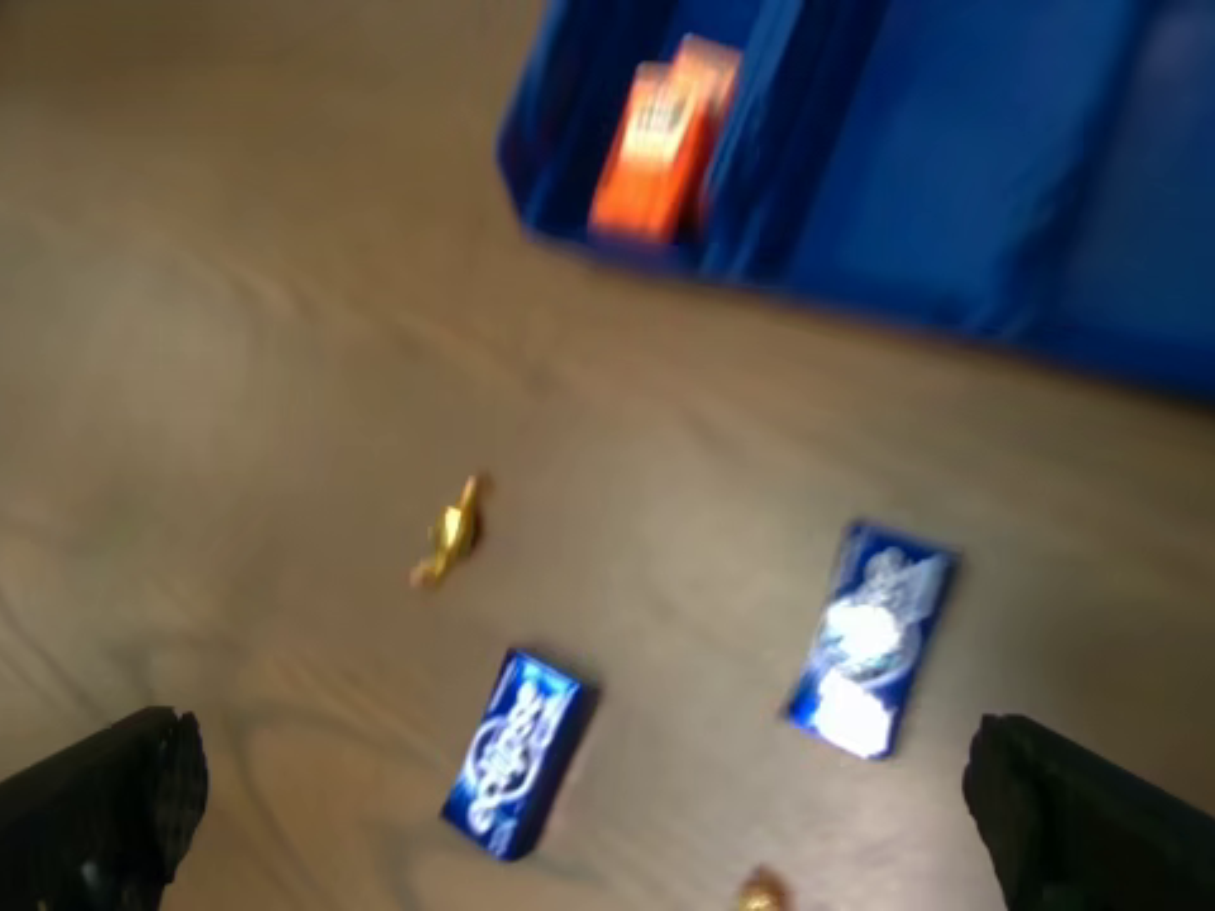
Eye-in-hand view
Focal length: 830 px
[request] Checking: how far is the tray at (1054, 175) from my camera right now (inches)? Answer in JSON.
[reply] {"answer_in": 12.2}
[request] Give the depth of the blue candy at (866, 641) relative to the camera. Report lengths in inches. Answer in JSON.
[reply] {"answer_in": 11.2}
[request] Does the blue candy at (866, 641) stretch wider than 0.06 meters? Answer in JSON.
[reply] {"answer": false}
